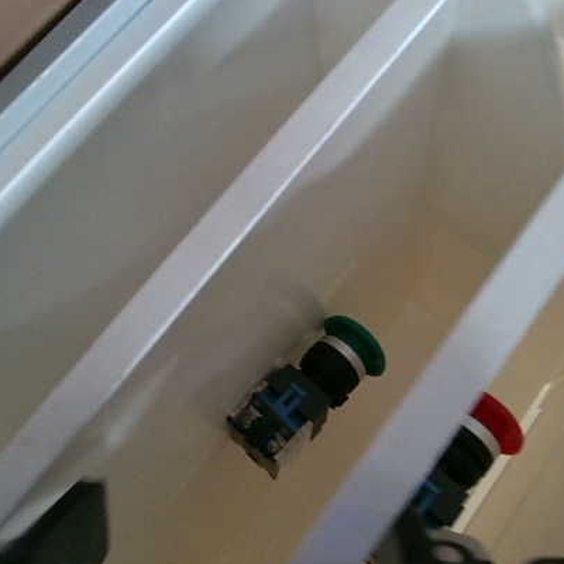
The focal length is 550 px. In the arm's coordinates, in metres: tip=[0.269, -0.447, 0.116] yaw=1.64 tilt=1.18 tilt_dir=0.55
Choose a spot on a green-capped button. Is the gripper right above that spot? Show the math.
Green-capped button: pixel (312, 392)
Spot straight below the gripper: (146, 407)
Error right in the image ~ 0.063 m
Error up in the image ~ -0.080 m (measured parallel to the ground, though from here the point appears above the landing spot)
Image right, in the arm's axes = (cos(yaw), sin(yaw)) = (cos(1.64), sin(1.64)) = (-0.069, 0.998)
Image up, in the arm's axes = (-sin(yaw), cos(yaw)) = (-0.998, -0.069)
Move = error right * image right + error up * image up = 0.063 * (-0.069, 0.998) + (-0.080) * (-0.998, -0.069) = (0.075, 0.068) m
Goal = tip + move = (0.269, -0.447) + (0.075, 0.068) = (0.344, -0.379) m
Length of the move = sqrt(0.075**2 + 0.068**2) = 0.101 m
Lined up (within 0.02 m)? 0.101 >= 0.02, so no
